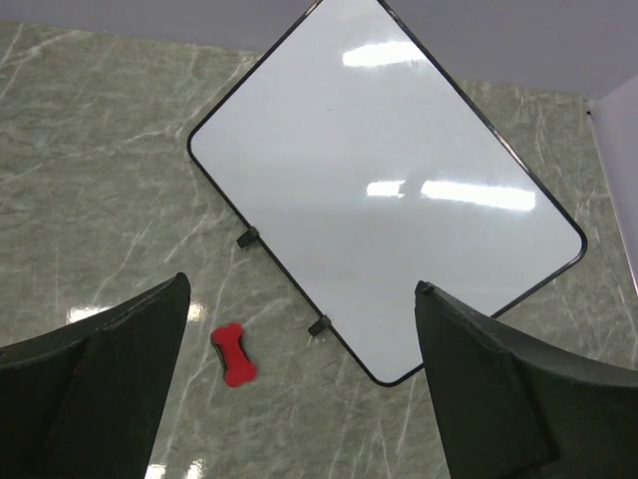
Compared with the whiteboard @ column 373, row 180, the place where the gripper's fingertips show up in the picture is lower.
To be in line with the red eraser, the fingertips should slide 8.7 cm left.
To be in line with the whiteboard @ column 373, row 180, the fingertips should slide 6.8 cm right.
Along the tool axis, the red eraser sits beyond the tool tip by 9.4 cm.
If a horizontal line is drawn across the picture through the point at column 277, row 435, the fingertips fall above it.
